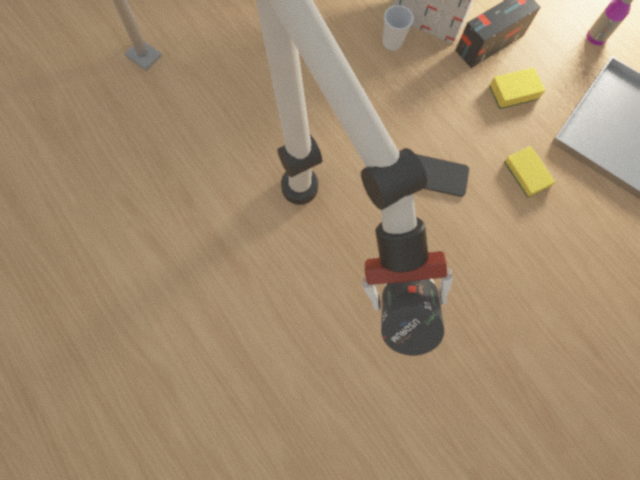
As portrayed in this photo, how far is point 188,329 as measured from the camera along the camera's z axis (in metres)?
1.060

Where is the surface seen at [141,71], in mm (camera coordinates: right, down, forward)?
(-411, -388, 1236)

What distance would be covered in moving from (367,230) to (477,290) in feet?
0.847

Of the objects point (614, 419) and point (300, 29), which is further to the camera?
point (614, 419)

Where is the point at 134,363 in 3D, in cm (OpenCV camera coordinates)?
(-35.9, 23.9, 103.7)

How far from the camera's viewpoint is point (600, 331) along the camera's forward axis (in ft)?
3.575

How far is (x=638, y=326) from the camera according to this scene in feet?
3.595

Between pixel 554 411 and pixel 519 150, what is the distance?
1.840 ft

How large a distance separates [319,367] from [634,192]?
0.786 m

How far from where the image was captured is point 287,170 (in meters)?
1.014

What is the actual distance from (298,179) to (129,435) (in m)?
0.579

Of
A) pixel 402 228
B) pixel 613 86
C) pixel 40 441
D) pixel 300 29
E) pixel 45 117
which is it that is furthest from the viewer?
pixel 613 86

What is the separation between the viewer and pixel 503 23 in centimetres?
119.3

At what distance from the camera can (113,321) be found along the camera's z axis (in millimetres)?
1060

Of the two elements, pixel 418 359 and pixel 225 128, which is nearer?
pixel 418 359

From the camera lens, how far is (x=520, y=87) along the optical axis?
121.9 cm

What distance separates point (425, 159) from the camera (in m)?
1.185
